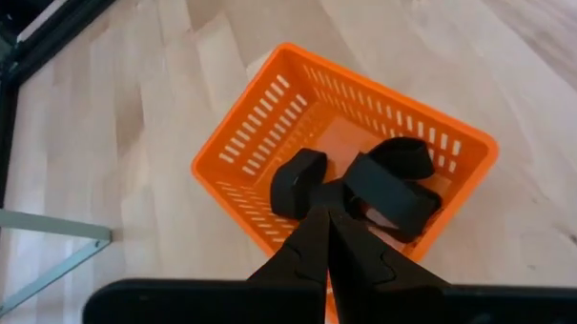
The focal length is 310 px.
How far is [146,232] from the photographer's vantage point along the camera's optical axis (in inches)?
12.47

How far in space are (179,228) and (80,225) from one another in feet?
0.353

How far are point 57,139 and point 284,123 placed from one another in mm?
398

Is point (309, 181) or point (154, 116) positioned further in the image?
point (154, 116)

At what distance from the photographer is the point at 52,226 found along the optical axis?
0.943ft

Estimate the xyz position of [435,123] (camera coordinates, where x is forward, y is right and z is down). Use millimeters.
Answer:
(162, 78, -21)

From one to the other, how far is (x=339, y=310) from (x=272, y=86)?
182mm

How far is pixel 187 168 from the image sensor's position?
0.326 metres

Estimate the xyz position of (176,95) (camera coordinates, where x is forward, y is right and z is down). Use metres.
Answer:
(0.380, -0.136, -0.081)

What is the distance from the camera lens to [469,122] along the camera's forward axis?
220 mm

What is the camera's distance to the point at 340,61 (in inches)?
11.50

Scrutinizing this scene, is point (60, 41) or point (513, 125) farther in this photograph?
point (60, 41)

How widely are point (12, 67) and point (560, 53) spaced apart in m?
0.819

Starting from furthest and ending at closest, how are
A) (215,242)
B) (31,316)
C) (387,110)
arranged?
(31,316), (215,242), (387,110)

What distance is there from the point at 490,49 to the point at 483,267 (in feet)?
0.537

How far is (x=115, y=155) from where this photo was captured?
387 mm

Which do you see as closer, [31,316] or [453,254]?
[453,254]

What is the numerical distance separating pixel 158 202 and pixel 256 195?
5.13 inches

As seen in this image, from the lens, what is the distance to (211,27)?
1.321ft

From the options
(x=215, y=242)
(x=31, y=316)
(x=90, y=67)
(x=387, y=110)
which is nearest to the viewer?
(x=387, y=110)

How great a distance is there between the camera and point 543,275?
17.1 cm

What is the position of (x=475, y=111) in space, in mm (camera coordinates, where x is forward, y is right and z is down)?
(221, 137, -37)

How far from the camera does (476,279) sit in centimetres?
18.4
